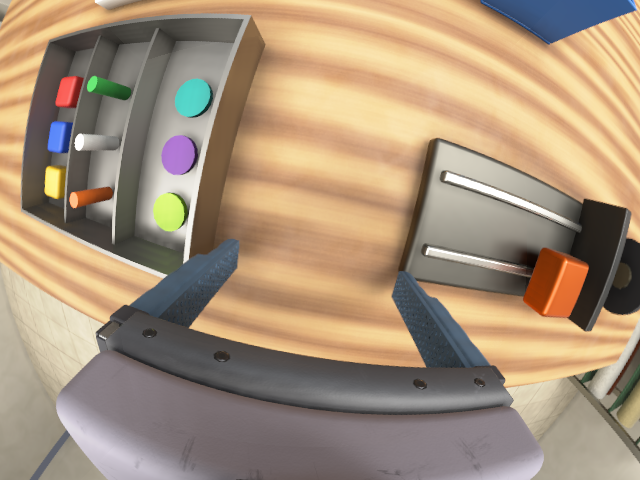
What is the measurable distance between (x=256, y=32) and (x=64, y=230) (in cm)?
24.6

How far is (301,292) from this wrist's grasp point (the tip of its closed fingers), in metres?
0.037

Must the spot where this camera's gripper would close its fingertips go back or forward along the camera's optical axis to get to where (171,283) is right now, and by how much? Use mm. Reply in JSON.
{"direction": "back", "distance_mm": 93}

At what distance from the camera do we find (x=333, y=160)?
202mm

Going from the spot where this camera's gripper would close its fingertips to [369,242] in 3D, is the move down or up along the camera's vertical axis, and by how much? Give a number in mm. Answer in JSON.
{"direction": "up", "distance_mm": 22}

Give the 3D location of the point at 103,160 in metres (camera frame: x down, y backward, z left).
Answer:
(-0.081, -0.196, 0.220)

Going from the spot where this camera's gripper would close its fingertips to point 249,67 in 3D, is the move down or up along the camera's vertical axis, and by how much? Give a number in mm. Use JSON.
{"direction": "up", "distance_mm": 156}

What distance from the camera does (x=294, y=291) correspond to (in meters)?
0.232

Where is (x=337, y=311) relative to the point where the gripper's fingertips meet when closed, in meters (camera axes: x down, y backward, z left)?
(0.042, -0.030, -0.018)

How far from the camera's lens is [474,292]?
0.232m

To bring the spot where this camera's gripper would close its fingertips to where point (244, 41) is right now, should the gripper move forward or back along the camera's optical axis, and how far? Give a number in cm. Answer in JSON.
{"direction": "back", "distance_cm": 6.8}

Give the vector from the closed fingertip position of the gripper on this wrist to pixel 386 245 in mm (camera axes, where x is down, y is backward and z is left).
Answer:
(-19, -13, -58)

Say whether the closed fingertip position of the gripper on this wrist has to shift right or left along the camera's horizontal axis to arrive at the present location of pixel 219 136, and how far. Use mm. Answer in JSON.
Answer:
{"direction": "left", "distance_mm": 68}

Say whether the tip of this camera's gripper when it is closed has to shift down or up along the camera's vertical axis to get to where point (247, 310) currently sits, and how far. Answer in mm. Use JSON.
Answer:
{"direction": "down", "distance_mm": 43}

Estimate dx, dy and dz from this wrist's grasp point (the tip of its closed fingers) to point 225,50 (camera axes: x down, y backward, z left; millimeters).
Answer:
(-184, 34, 78)

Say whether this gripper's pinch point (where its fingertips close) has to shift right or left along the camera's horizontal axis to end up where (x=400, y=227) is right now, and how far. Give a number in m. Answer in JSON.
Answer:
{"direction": "right", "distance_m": 0.070}

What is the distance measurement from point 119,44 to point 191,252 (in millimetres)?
242

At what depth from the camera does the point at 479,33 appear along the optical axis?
165 mm

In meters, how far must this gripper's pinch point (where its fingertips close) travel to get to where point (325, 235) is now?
0.030

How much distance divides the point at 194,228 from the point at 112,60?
0.713ft
